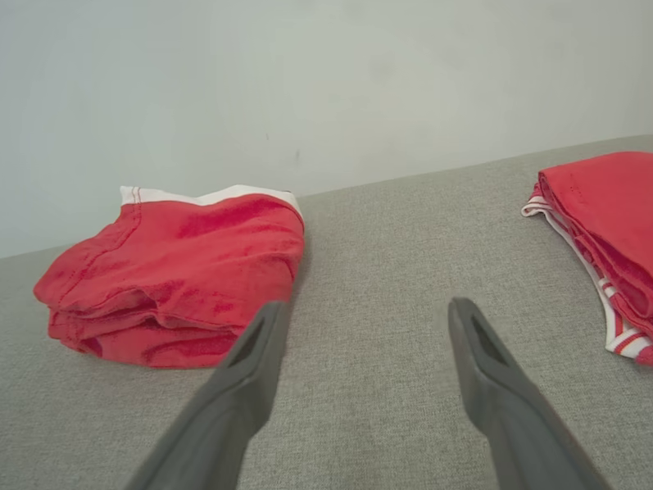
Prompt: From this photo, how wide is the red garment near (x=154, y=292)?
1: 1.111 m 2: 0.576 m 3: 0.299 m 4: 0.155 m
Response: 4: 0.155 m

